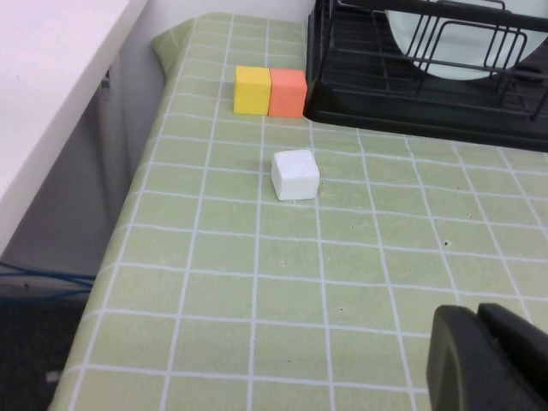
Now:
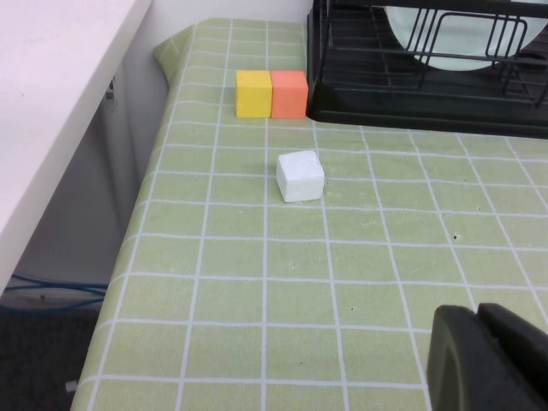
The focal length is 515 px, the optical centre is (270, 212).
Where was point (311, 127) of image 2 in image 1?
[308, 126]
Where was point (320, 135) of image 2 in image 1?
[317, 135]
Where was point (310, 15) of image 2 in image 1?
[311, 16]
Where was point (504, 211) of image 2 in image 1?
[496, 221]
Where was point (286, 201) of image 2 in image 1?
[280, 199]
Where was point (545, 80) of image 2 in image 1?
[540, 93]
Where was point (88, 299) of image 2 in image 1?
[73, 289]
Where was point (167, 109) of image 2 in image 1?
[164, 100]
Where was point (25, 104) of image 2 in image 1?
[20, 88]
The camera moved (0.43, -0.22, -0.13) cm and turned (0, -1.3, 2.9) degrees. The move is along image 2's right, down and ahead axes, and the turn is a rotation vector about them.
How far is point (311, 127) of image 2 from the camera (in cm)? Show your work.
Same point in image 1: (308, 126)
Lens distortion: small
With the camera's turn undone = (308, 126) rotated by (0, 1.3, -2.9) degrees = (315, 124)
Disparity in x = 315 - 311 = 4 px, too small to triangulate
Depth by eye: about 54.5 cm
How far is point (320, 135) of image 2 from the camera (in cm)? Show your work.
Same point in image 1: (317, 135)
Lens distortion: small
With the camera's turn undone = (317, 135) rotated by (0, 1.3, -2.9) degrees = (325, 132)
Disparity in x = 325 - 320 = 5 px, too small to triangulate
Depth by eye: about 53.4 cm
